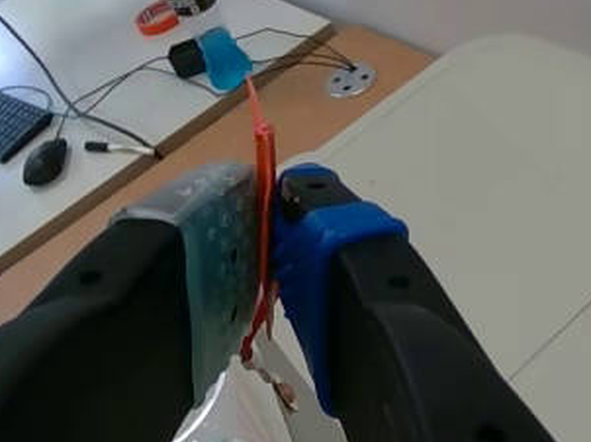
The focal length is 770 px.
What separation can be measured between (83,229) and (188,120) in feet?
0.722

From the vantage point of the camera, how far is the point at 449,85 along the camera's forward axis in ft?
2.106

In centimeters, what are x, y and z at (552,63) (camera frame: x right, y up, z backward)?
(21.2, 13.0, -61.3)

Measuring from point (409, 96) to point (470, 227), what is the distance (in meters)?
0.165

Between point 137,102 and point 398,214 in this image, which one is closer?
point 398,214

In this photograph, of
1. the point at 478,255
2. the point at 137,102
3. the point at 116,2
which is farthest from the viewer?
the point at 116,2

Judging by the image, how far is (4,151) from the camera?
124.9 cm

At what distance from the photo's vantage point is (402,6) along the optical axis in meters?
1.051

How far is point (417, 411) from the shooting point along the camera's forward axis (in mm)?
69

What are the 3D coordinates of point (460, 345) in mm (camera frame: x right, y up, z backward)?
(17, -13, -78)

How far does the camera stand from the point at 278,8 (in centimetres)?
128.8

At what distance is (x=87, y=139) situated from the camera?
120.0 cm

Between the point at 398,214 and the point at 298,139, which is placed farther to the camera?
the point at 298,139

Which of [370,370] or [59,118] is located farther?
[59,118]

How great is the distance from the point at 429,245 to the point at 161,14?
3.336ft

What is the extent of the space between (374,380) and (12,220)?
111.3 cm

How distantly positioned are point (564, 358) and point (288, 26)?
90.4 centimetres

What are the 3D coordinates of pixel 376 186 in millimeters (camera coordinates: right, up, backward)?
(63, 27, -590)

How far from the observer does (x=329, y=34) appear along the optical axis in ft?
3.942

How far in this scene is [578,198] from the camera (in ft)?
1.679

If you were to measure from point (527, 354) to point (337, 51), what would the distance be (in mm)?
777

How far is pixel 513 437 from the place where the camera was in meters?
0.066

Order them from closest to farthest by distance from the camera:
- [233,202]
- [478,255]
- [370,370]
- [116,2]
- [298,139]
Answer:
[370,370], [233,202], [478,255], [298,139], [116,2]
